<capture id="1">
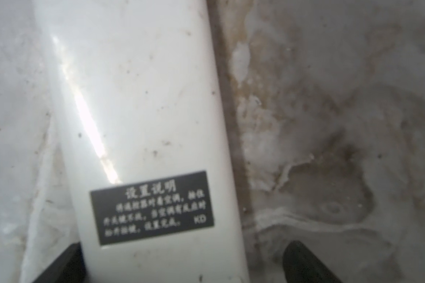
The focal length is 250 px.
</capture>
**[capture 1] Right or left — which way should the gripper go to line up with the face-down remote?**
Left

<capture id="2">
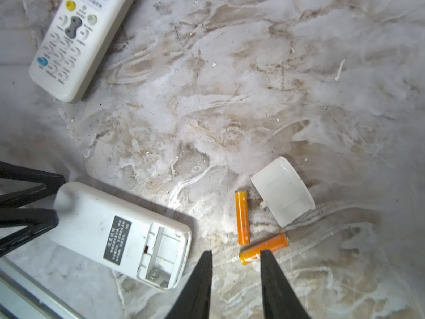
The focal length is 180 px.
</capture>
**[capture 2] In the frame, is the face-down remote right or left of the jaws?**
Left

